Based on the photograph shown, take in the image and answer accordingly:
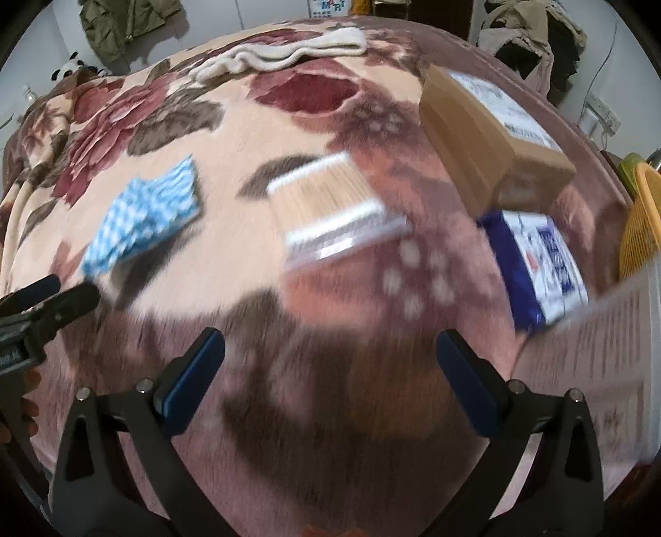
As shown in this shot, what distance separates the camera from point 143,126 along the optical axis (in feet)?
1.186

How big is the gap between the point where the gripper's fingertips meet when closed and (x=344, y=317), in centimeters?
2.5

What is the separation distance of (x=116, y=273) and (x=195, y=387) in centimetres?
19.0

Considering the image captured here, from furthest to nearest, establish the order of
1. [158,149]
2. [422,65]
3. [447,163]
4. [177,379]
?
[422,65] > [158,149] > [447,163] > [177,379]

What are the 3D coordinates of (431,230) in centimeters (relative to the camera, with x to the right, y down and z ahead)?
(7.5, -2.4, 17.2)

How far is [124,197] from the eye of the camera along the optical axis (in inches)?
6.94

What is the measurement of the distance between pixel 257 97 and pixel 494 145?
0.949ft

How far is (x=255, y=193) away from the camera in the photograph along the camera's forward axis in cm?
20.9

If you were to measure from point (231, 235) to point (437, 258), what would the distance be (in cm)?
15.6

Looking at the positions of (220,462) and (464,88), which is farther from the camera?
(464,88)

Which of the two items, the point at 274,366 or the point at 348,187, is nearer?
the point at 274,366

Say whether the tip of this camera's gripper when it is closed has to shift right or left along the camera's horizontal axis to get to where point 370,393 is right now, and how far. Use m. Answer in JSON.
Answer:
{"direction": "right", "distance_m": 0.024}

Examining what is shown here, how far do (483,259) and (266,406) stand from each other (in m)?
0.181

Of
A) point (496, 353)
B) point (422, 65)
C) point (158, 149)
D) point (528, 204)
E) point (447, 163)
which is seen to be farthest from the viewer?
point (422, 65)

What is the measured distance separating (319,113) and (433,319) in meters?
0.243

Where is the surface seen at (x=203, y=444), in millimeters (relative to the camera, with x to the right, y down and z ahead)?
(-84, 122, 125)

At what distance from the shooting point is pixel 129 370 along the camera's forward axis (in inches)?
5.98

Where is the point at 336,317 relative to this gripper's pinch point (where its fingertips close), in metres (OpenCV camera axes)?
(0.005, -0.004, 0.023)

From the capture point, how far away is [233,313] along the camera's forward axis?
0.165 meters

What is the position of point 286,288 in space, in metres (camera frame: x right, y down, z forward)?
(-0.027, 0.016, 0.167)

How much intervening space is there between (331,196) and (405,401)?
0.138m

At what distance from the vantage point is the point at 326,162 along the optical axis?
187 millimetres

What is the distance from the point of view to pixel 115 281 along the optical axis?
0.178m

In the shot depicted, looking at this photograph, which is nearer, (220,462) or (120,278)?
(220,462)

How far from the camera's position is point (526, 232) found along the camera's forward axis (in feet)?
0.498

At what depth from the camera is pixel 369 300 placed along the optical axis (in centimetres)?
15.4

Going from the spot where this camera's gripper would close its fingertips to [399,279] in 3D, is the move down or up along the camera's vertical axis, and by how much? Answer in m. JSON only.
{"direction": "up", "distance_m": 0.027}
